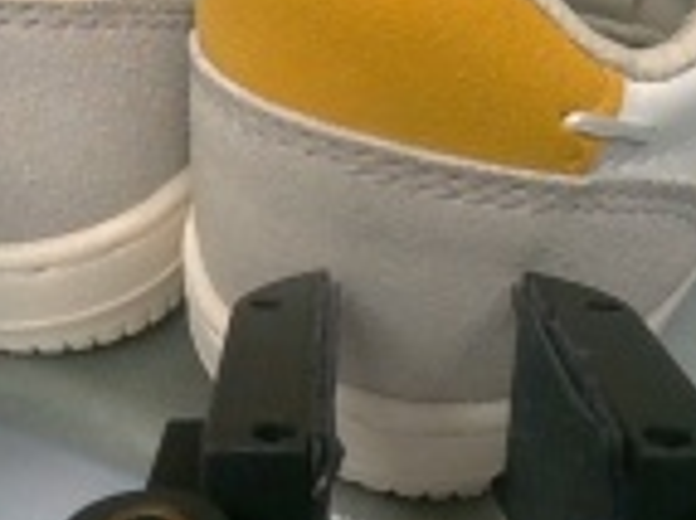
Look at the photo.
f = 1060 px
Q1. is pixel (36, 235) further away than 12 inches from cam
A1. no

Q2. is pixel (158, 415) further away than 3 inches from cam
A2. yes

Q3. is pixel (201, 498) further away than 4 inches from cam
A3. no

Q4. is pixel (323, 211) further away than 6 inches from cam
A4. no

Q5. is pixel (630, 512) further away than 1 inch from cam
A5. yes

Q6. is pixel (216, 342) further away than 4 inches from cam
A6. yes

